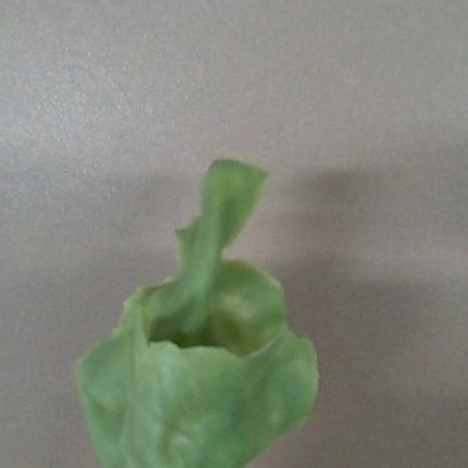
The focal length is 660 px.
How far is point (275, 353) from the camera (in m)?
0.124
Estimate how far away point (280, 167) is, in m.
0.218
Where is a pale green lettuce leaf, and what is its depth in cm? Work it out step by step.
Pixel: (195, 411)
Endpoints: (123, 311), (296, 427)
Apparent span = √((296 - 123)² + (427 - 311)²) = 208 px
True span ≈ 4.1 cm
Distance = focal length × true span / apparent span = 660 × 4.1 / 208 = 13.0 cm
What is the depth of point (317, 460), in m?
0.240
